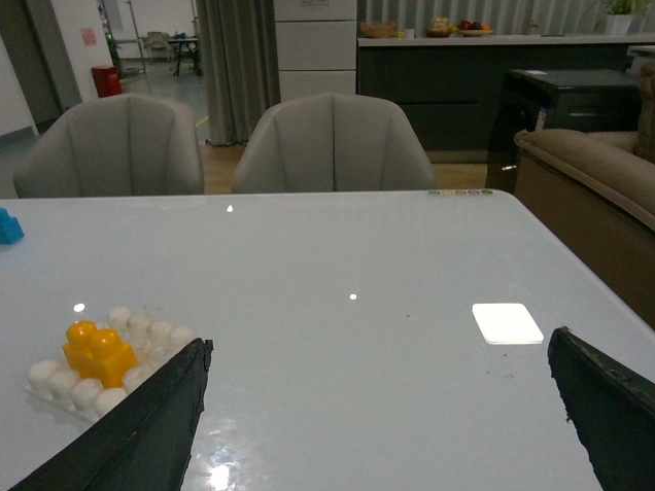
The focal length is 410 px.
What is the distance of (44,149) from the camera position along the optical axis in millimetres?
999

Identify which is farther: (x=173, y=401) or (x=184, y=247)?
(x=184, y=247)

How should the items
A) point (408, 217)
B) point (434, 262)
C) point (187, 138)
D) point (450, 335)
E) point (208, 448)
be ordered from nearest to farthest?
point (208, 448), point (450, 335), point (434, 262), point (408, 217), point (187, 138)

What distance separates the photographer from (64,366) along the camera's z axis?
1.389 feet

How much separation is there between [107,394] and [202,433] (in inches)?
3.75

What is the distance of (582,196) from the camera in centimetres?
130.4

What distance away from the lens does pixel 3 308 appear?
552 mm

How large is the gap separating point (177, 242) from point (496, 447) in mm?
574

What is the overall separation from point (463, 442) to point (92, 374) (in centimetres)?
35.9

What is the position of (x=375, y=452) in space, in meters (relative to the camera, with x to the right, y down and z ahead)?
(0.043, 0.184, 0.361)

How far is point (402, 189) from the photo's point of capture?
970mm

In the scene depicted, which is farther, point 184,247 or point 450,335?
point 184,247

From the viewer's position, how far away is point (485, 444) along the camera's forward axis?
365mm

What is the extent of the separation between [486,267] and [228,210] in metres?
0.503

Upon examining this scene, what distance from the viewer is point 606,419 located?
80 mm

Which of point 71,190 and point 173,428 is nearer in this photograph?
point 173,428

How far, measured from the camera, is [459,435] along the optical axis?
1.226 ft

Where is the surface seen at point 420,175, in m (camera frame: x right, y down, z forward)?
(0.216, -0.162, 0.953)

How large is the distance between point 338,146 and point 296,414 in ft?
2.390

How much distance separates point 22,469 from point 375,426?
1.018 feet

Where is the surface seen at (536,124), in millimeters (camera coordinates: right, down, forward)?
(937, -547, 1836)

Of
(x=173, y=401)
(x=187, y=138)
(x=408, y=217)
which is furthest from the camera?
(x=187, y=138)

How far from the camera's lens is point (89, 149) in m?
1.015
